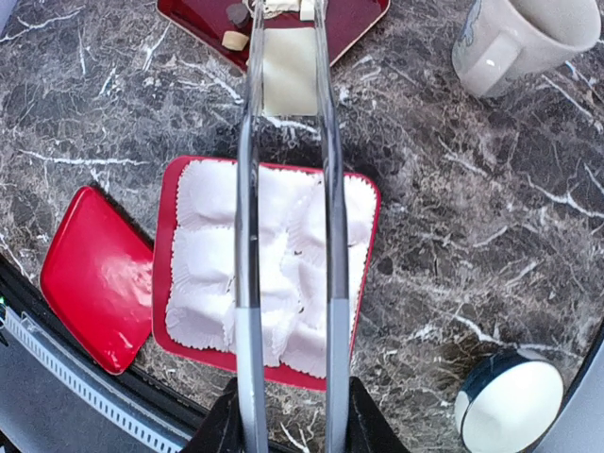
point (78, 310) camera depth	0.359 meters
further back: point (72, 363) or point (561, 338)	point (72, 363)
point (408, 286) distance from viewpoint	0.290 meters
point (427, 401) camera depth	0.290 meters
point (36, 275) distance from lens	0.376 meters
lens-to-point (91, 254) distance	0.348 meters
